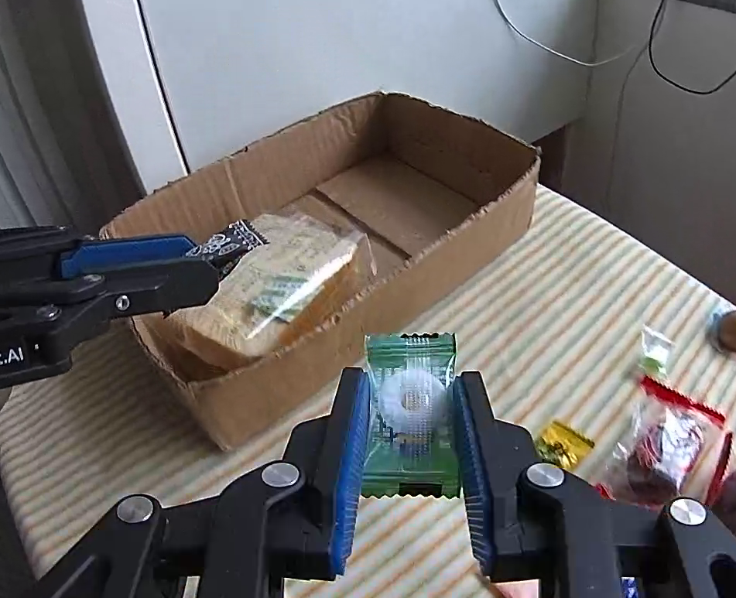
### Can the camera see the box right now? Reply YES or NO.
YES

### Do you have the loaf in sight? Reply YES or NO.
YES

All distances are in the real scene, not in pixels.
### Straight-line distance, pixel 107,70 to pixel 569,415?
about 36.3 centimetres

